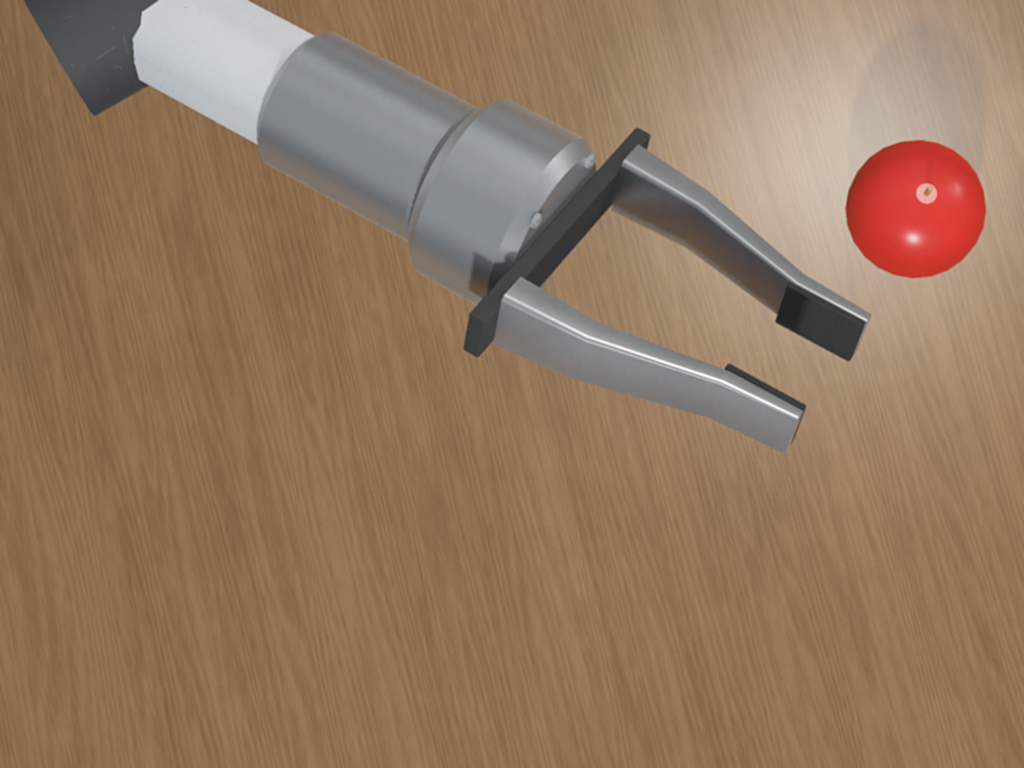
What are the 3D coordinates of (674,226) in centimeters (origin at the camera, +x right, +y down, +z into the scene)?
(5.4, -5.2, 72.3)

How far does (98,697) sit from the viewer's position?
96.3 centimetres

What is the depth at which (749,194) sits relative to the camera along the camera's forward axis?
996 millimetres

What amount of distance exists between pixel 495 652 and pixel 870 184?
0.26 meters

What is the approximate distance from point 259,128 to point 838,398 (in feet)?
1.19

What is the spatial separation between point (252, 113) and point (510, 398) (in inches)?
11.48

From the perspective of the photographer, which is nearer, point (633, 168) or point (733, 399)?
point (733, 399)

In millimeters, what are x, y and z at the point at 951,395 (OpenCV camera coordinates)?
(197, 5, 980)

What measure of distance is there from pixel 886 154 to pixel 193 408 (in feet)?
1.07

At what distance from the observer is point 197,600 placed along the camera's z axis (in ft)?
3.18

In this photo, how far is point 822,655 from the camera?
96.2cm

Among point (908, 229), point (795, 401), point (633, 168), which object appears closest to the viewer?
point (795, 401)

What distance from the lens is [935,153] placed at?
0.95 meters

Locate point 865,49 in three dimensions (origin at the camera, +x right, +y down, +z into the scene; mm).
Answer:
(163, -154, 1007)

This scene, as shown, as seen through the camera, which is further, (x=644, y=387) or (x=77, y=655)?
(x=77, y=655)

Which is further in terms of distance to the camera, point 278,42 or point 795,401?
point 278,42

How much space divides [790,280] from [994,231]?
323 millimetres

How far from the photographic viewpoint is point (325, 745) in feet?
3.15

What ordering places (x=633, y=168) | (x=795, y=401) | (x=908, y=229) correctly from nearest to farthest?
(x=795, y=401)
(x=633, y=168)
(x=908, y=229)

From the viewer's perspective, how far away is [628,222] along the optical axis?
995 millimetres

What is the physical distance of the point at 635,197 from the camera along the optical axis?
725 millimetres

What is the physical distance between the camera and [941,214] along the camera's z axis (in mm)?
938

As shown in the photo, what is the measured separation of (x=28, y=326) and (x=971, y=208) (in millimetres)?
423
